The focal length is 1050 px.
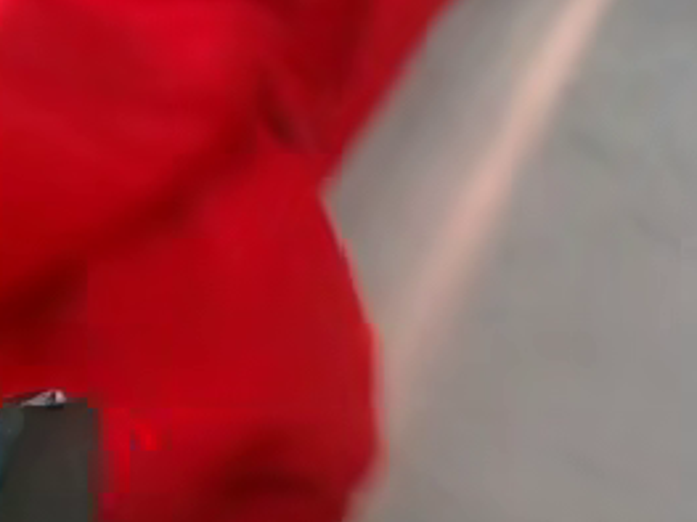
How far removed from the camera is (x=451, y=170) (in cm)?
23.0

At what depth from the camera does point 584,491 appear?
0.171 metres

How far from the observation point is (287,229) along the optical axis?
0.627ft

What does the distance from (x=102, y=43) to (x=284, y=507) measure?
3.63 inches

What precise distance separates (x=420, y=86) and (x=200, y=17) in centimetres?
6.1

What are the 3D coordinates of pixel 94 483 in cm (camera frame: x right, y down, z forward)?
(-2.4, 2.1, 9.9)

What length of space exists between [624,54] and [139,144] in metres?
0.129

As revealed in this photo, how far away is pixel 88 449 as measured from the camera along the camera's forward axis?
0.314 ft

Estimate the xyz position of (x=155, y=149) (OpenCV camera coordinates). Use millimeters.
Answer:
(-34, -19, 187)

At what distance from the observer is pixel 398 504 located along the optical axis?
0.564 ft

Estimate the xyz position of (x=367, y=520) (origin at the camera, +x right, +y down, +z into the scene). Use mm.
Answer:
(3, 43, 170)

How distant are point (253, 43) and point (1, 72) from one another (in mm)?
53

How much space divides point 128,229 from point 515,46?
12.1 centimetres

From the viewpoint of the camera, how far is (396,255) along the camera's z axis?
21.3cm

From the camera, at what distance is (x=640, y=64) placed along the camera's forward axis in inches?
10.06

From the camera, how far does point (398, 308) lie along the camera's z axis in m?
0.202

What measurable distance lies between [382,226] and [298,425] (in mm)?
64

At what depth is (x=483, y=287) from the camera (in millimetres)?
206
